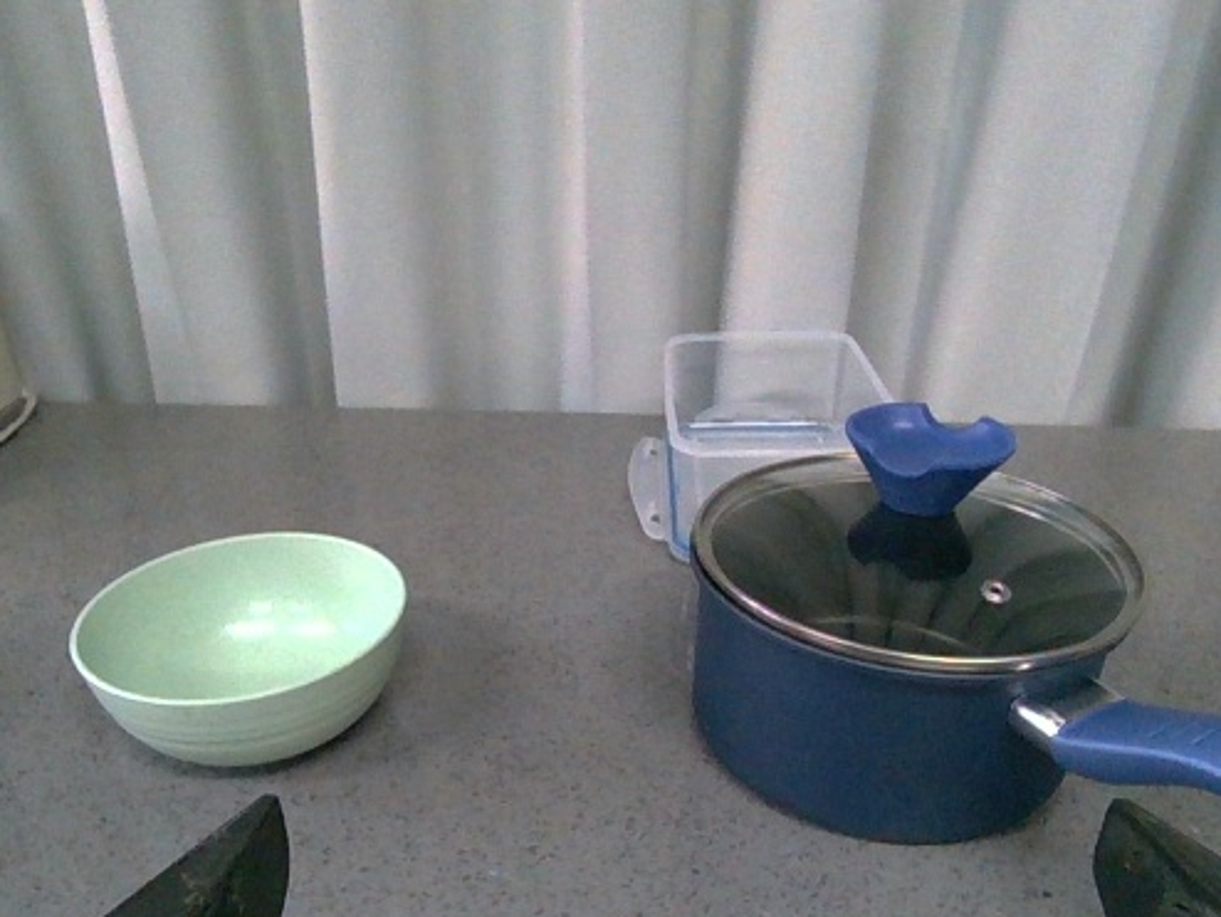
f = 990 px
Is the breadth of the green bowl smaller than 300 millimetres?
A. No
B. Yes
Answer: B
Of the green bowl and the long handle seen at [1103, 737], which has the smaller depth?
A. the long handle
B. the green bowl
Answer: A
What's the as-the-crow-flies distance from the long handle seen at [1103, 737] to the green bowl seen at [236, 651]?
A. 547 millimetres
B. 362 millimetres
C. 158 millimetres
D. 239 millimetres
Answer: B
